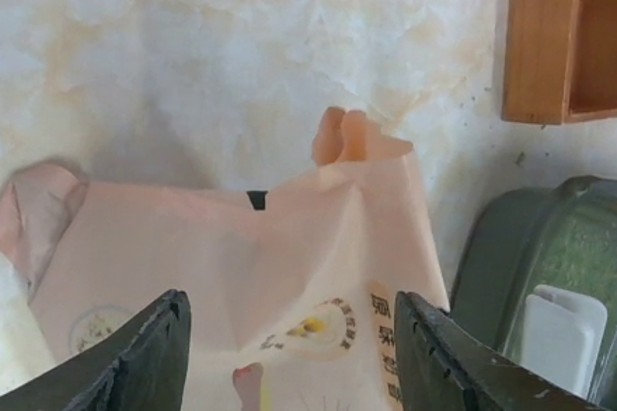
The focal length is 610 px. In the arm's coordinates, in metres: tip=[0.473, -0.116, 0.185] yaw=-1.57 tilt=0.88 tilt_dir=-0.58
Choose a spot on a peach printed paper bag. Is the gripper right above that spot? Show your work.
Peach printed paper bag: pixel (292, 261)
Where the gripper would land: (145, 241)
Offset right in the picture ≈ 0.029 m
Offset up in the picture ≈ 0.000 m
Picture right, in the arm's axes = (cos(yaw), sin(yaw)) = (cos(-1.57), sin(-1.57)) = (0.001, -1.000)
Picture up, in the arm's axes = (-sin(yaw), cos(yaw)) = (1.000, 0.001)
Move = offset right × picture right + offset up × picture up = 0.029 × (0.001, -1.000) + 0.000 × (1.000, 0.001) = (0.000, -0.029) m
Goal = tip + move = (0.473, -0.116) + (0.000, -0.029) = (0.473, -0.145) m
Distance to move = √(0.000² + (-0.029)²) = 0.029 m
Lined up (within 0.02 m)? 0.029 ≥ 0.02, so no
